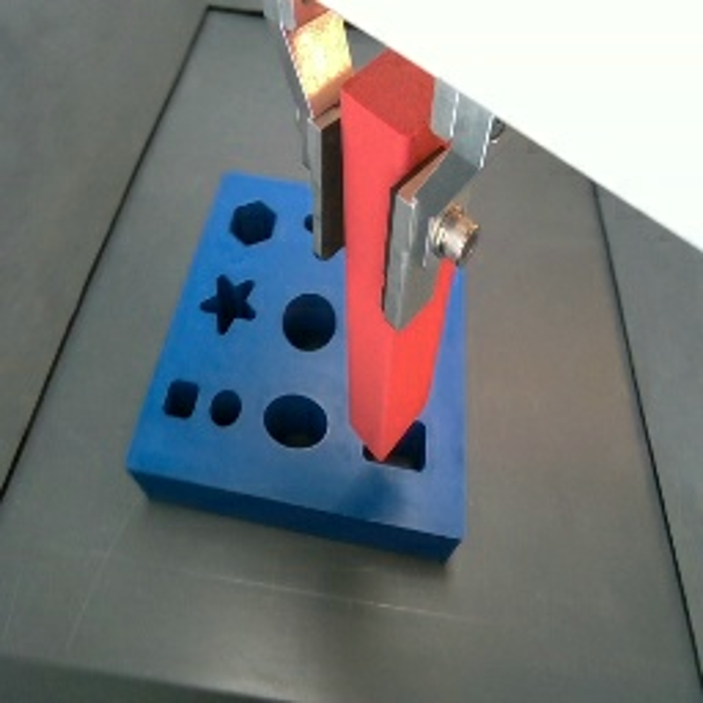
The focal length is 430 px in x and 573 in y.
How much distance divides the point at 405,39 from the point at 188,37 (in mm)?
607

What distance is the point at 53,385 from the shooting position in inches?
14.33

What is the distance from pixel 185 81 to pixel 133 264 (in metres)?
0.24

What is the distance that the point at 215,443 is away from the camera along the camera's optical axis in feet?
0.97

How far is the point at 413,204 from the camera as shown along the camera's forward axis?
0.11 metres

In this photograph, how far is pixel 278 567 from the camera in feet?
1.02

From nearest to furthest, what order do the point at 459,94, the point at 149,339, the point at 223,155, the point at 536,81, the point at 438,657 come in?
1. the point at 536,81
2. the point at 459,94
3. the point at 438,657
4. the point at 149,339
5. the point at 223,155

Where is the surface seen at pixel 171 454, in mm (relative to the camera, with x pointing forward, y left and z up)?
(290, 116, -51)

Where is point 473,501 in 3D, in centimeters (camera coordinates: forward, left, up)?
(33.6, -10.2, -8.6)

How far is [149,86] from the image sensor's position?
506mm

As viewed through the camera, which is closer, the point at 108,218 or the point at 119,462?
the point at 119,462

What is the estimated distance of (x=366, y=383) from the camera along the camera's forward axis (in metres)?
0.20

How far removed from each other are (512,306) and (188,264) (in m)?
0.32

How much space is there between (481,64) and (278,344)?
268 millimetres

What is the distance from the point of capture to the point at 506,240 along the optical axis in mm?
456

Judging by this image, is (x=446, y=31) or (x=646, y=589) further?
(x=646, y=589)

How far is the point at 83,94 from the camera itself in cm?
43.7

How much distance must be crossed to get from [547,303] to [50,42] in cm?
52.7

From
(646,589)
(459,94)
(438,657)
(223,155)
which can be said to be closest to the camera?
(459,94)

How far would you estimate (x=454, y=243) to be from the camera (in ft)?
0.39

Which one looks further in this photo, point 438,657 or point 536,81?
point 438,657

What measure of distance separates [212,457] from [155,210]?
0.26 m

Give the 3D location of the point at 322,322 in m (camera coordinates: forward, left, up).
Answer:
(0.371, 0.018, 0.020)
